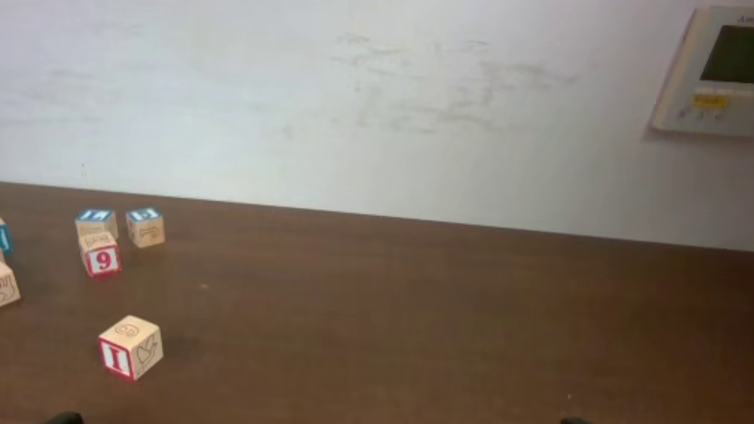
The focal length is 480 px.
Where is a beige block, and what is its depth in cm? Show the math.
Location: (130, 341)
Endpoints: (107, 368), (154, 325)
Span in pixels = √((154 - 107)² + (368 - 325)²) = 64 px
True span ≈ 4.5 cm
Depth = focal length × true span / span in pixels = 480 × 4.5 / 64 = 33.8 cm
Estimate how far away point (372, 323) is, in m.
0.42
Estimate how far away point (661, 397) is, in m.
0.36
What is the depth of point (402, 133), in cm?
57.0
